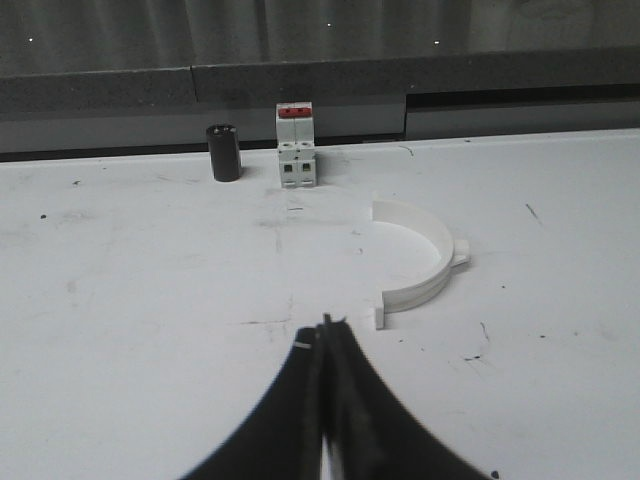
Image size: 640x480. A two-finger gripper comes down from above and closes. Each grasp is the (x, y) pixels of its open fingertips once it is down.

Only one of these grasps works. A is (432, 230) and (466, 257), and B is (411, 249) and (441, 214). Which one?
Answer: B

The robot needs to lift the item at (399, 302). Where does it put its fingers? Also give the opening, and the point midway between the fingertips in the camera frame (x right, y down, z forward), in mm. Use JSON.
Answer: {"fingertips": [[428, 256], [482, 258]], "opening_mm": 40, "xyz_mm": [106, 22, 378]}

